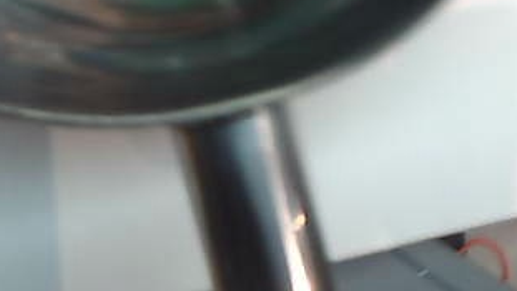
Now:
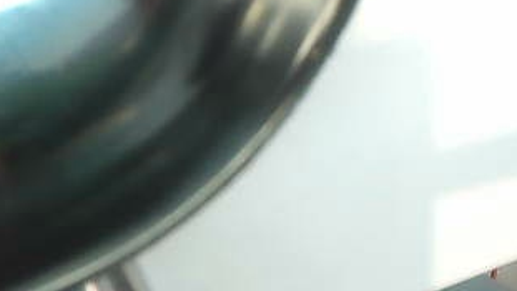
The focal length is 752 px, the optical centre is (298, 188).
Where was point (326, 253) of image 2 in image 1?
[425, 168]
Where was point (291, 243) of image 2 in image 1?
[398, 154]
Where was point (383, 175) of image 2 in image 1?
[481, 105]
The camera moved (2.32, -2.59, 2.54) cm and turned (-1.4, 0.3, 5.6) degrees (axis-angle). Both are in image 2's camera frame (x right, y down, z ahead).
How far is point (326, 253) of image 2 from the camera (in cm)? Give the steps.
Match in image 1: (425, 168)
Lens distortion: small
Without the rotation = (425, 168) rotated by (1.4, -0.3, -5.6) degrees = (418, 138)
Shift in y = 138 - 253 = -115 px
Pixels from centre = 138 - 188 = -50 px
Depth = (focal length * move down - pixels from centre * move ahead) / shift = (752 * (-2.59) - (-50) * 2.54) / (-115) = (-1947.68 - (-127)) / (-115) = -1820.68 / (-115) = 15.8 cm
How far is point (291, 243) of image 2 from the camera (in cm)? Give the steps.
Match in image 1: (398, 154)
Lens distortion: small
Without the rotation = (398, 154) rotated by (1.4, -0.3, -5.6) degrees = (389, 126)
Shift in y = 126 - 243 = -117 px
Pixels from centre = 126 - 188 = -62 px
Depth = (focal length * move down - pixels from centre * move ahead) / shift = (752 * (-2.59) - (-62) * 2.54) / (-117) = (-1947.68 - (-157.48)) / (-117) = -1790.2 / (-117) = 15.3 cm
